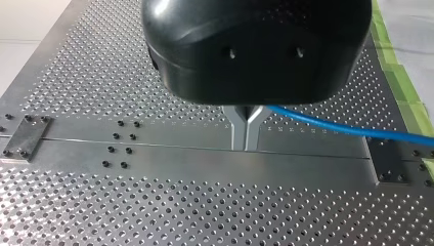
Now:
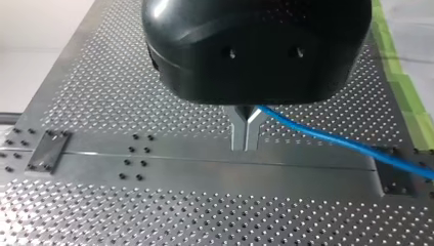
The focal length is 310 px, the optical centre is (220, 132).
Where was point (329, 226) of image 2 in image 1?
[323, 214]
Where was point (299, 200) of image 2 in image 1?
[292, 188]
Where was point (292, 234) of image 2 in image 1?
[284, 223]
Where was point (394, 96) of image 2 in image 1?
[389, 86]
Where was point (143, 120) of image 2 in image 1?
[130, 106]
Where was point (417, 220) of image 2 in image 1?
[412, 209]
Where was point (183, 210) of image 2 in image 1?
[170, 199]
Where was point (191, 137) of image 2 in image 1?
[180, 124]
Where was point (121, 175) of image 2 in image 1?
[104, 163]
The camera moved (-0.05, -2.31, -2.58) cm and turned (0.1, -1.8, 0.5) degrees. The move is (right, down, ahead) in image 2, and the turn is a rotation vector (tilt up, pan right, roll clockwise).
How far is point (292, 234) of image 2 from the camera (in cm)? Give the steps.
In image 1: (284, 223)
Lens distortion: small
With the camera's turn undone = (284, 223) rotated by (-0.1, 1.8, -0.5) degrees = (295, 224)
Disparity in y = 224 - 234 = -10 px
Pixels from centre = 224 - 132 = 92 px
Depth = (focal length · move down - pixels from centre · move ahead) / disparity = (310 · (-2.31) - 92 · (-2.58)) / (-10) = (-716.1 - (-237.36)) / (-10) = -478.74 / (-10) = 47.9 cm
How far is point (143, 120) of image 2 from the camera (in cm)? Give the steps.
In image 1: (130, 106)
Lens distortion: small
With the camera's turn undone = (130, 106) rotated by (-0.1, 1.8, -0.5) degrees = (140, 108)
Disparity in y = 108 - 120 = -12 px
Pixels from centre = 108 - 132 = -24 px
Depth = (focal length · move down - pixels from centre · move ahead) / disparity = (310 · (-2.31) - (-24) · (-2.58)) / (-12) = (-716.1 - 61.92) / (-12) = -778.02 / (-12) = 64.8 cm
